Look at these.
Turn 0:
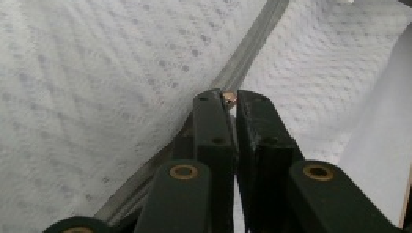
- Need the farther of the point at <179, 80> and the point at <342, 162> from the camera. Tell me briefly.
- I'd go with the point at <342, 162>.
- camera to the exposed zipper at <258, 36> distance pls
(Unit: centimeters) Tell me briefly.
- 16 centimeters from the camera.
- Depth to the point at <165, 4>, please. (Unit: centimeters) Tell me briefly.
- 13 centimeters.
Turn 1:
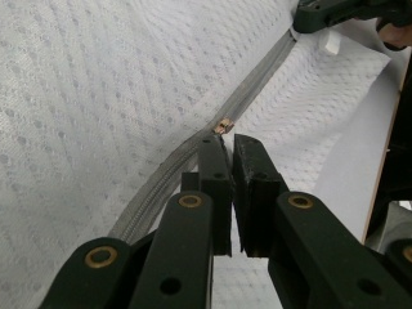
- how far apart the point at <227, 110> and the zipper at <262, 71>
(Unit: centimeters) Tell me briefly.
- 4 centimeters
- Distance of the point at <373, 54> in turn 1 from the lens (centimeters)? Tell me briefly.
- Around 21 centimeters.
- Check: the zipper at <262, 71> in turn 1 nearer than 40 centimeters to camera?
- Yes
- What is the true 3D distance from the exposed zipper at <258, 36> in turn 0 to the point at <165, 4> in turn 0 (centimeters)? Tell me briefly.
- Roughly 5 centimeters in a straight line.
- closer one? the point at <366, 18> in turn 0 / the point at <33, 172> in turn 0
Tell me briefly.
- Pretty sure it's the point at <33, 172> in turn 0.
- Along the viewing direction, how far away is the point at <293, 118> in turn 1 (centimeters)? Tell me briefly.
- The camera is 18 centimeters from the point at <293, 118> in turn 1.
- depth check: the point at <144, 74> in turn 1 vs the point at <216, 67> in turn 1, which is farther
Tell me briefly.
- The point at <216, 67> in turn 1, it's more distant.
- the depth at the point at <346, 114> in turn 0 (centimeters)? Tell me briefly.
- 18 centimeters.
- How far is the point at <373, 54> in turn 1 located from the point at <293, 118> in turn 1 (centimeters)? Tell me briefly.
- Best guess: 9 centimeters.
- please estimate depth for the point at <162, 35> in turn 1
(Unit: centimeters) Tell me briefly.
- About 14 centimeters.
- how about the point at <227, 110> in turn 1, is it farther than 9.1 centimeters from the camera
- Yes
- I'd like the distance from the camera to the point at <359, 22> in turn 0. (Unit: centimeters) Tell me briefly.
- It's 19 centimeters away.
